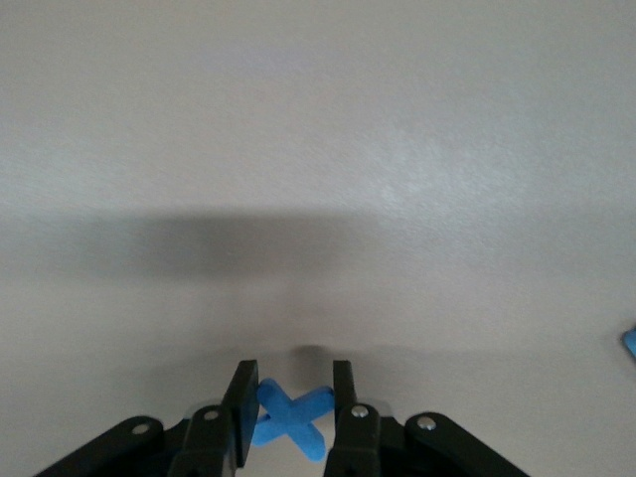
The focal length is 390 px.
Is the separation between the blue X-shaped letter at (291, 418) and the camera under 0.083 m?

No

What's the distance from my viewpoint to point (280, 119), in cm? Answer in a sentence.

From the lens, point (280, 119) is about 16.8 cm away.

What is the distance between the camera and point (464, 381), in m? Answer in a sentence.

The z-distance from the camera to point (464, 381) is 0.174 m.

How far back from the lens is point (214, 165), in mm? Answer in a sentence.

Along the camera's viewing axis, point (214, 165) is 170 mm out.

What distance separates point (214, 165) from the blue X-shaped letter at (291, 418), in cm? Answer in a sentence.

The vector from point (214, 165) to the blue X-shaped letter at (291, 418) has a length of 11.0 cm.

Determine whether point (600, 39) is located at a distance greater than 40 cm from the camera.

No

